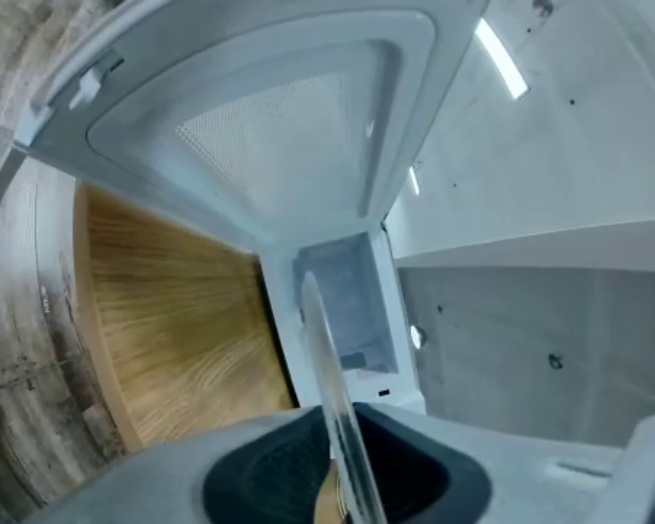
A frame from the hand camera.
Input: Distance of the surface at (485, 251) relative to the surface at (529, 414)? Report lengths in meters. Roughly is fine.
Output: 2.63 meters
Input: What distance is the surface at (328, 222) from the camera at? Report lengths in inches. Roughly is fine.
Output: 14 inches
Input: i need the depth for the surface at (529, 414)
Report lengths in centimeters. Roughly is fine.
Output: 186 centimeters
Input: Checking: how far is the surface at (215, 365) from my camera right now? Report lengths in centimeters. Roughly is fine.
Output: 22 centimeters
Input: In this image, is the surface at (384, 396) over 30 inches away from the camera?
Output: No
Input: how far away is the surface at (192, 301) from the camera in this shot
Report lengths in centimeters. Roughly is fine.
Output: 22 centimeters
